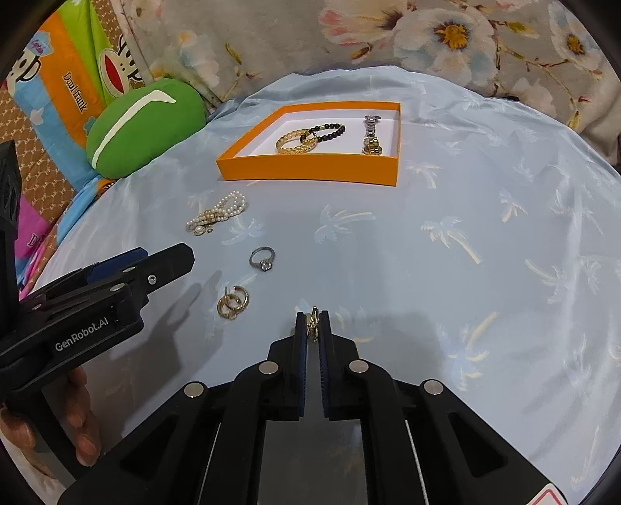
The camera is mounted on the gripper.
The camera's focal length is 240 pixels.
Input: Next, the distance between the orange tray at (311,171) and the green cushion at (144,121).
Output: 50.9 centimetres.
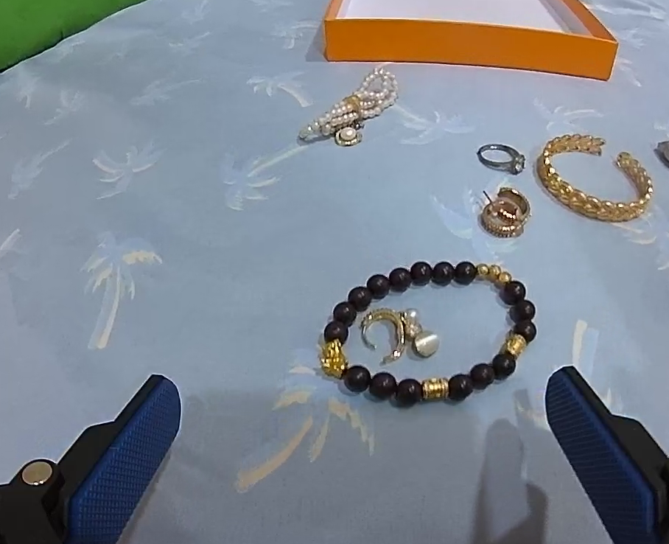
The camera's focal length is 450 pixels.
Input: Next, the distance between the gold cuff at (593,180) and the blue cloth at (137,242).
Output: 21.5 centimetres.
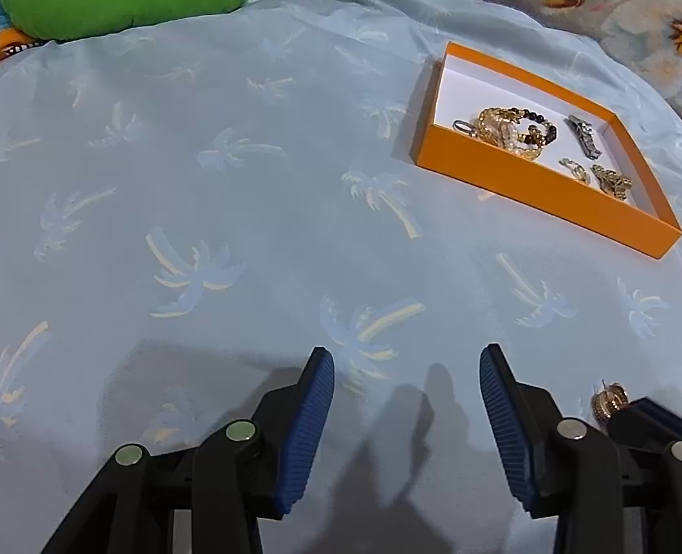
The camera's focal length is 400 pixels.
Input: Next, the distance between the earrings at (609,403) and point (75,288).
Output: 24.1 centimetres.
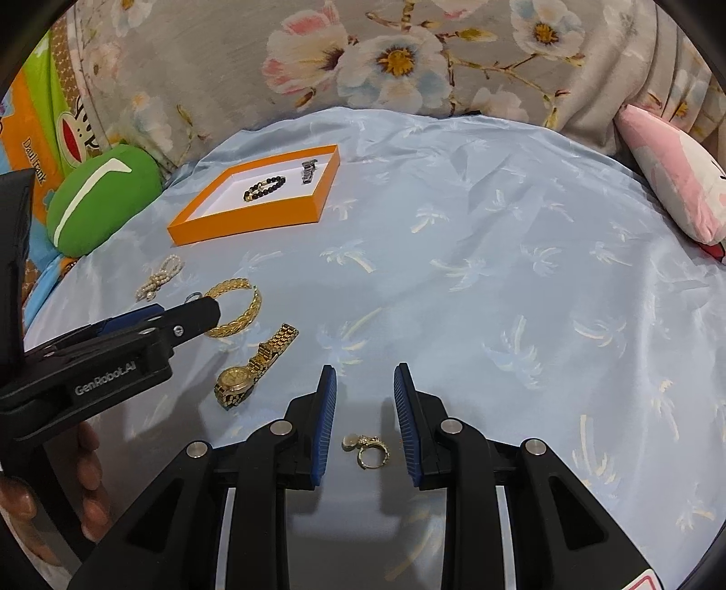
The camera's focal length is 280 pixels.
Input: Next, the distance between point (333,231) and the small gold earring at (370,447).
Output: 20.4 centimetres.
